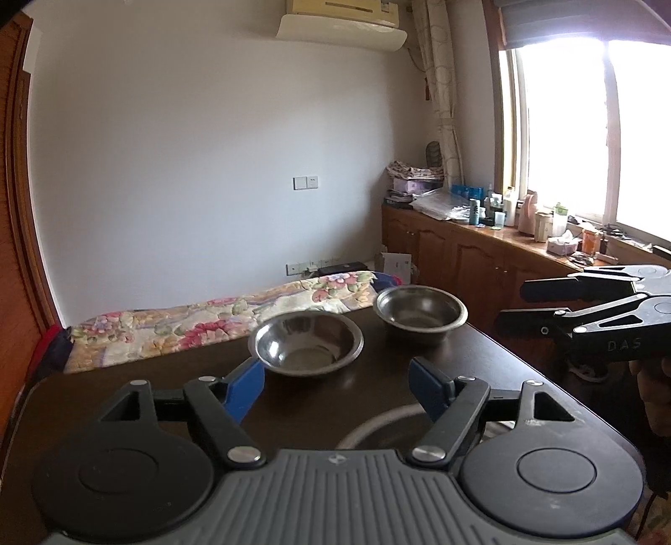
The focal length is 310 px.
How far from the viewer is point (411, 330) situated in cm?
37.9

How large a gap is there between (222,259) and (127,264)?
2.179 feet

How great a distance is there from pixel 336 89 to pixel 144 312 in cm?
177.9

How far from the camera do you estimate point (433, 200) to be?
6.003 ft

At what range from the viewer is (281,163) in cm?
187.1

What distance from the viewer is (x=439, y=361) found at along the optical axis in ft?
1.206

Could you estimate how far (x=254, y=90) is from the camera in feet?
5.306

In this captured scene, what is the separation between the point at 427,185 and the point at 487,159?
0.465 m

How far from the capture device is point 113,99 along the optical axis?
1273 millimetres

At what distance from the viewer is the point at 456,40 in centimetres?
151.3

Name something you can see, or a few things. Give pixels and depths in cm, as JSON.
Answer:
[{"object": "dark wooden table", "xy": [138, 372], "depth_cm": 33.7}, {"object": "wooden cabinet", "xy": [461, 252], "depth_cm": 158.4}, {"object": "floral cover", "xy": [218, 319], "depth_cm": 116.0}]

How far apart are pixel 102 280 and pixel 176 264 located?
56.0cm

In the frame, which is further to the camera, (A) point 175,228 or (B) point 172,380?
(A) point 175,228

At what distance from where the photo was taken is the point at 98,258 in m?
1.594

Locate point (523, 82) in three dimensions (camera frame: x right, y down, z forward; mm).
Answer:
(1128, -1280, 1353)

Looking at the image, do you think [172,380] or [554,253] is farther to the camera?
[554,253]

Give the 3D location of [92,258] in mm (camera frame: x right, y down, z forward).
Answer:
(-1611, -216, 1574)

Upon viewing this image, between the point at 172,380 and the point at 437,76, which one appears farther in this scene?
the point at 437,76
